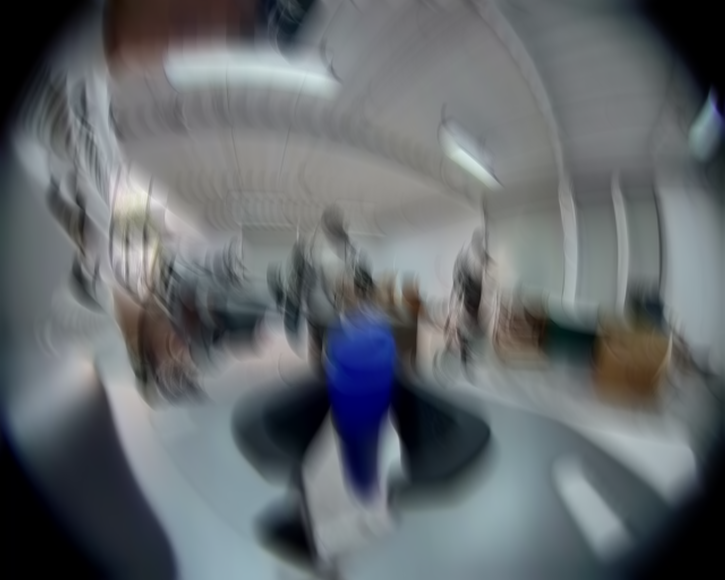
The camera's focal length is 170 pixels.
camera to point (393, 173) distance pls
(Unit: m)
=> Close to 2.79 metres.
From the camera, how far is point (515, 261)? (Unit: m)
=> Roughly 2.75 metres from the viewpoint.
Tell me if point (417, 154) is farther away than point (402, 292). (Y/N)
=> Y
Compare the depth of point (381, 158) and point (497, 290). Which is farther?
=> That would be point (497, 290).
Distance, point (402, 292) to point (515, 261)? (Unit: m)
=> It comes to 2.90 metres.
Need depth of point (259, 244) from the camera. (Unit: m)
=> About 4.27 metres from the camera.
